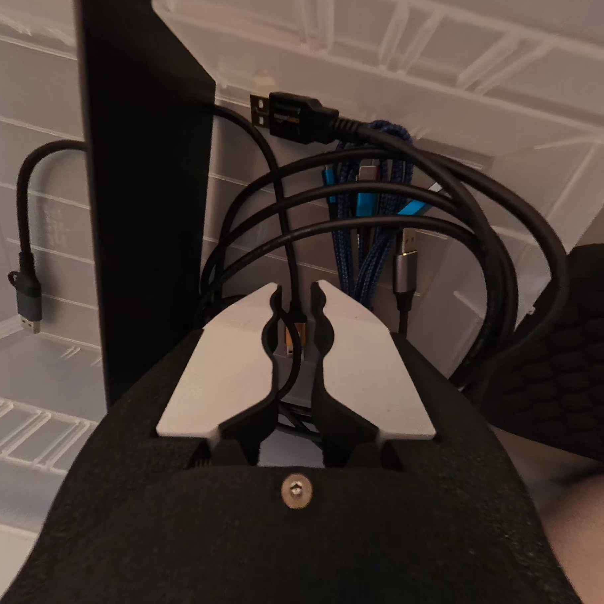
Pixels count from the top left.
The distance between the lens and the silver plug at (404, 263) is 13.7 cm.
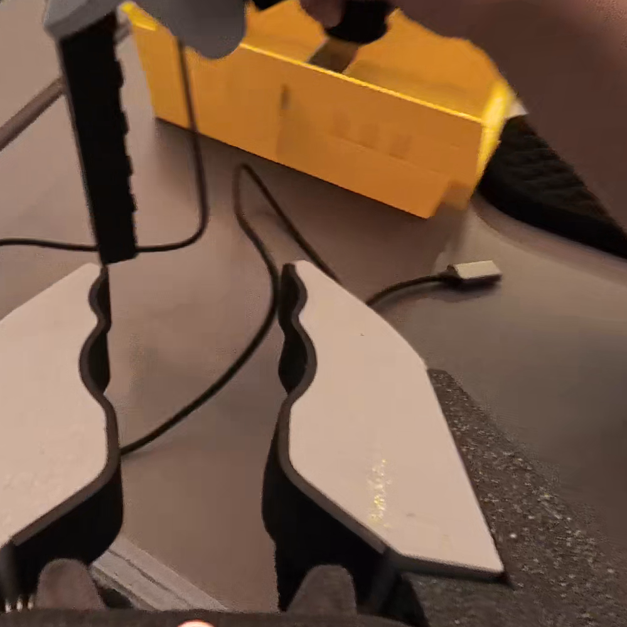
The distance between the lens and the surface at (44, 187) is 38.6 cm.
